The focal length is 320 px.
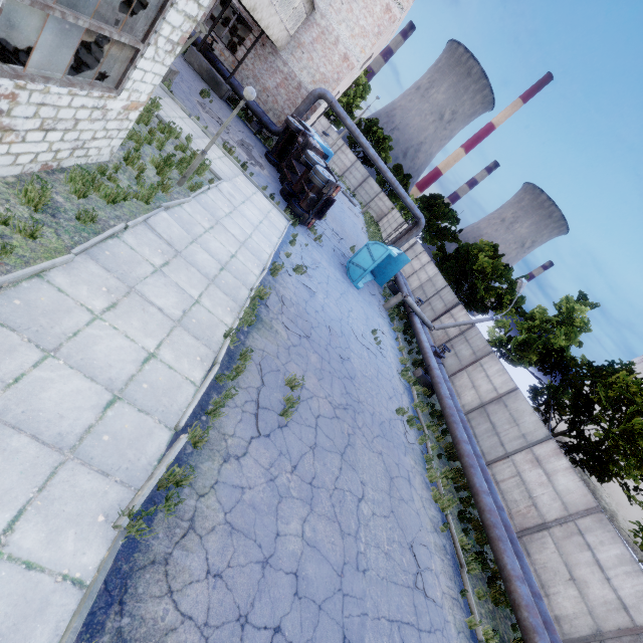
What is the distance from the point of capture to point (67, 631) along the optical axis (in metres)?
2.98

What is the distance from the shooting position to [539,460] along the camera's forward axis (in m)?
12.9

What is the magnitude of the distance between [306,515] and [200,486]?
7.50 ft

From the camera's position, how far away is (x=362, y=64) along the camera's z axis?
24.9 m

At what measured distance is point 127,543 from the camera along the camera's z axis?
3773 mm

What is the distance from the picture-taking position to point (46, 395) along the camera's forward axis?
403cm

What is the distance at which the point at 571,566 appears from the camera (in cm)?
1029

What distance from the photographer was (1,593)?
289 cm

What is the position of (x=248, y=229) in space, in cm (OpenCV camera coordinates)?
(-267, -337, 1179)

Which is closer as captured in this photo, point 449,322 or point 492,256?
point 449,322

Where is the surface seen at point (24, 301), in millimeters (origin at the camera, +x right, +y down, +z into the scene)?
(-4130, -273, 4473)

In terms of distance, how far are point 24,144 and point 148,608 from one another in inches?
272

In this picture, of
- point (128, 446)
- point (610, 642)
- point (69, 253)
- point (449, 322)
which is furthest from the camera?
point (449, 322)

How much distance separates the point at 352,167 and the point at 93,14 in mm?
45787

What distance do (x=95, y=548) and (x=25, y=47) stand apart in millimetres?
9334

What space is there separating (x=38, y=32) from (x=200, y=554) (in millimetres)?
9989

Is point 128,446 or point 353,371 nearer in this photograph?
point 128,446

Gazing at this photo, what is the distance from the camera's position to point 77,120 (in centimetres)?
579

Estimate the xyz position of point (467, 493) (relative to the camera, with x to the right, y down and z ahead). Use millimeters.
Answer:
(5868, 6917, 12906)

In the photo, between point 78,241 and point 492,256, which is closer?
point 78,241

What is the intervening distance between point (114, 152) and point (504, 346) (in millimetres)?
25953

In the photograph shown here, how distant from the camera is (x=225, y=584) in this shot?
14.1ft

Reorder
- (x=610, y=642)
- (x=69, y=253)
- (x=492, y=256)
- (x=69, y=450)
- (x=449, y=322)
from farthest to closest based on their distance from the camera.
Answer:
(x=492, y=256) → (x=449, y=322) → (x=610, y=642) → (x=69, y=253) → (x=69, y=450)
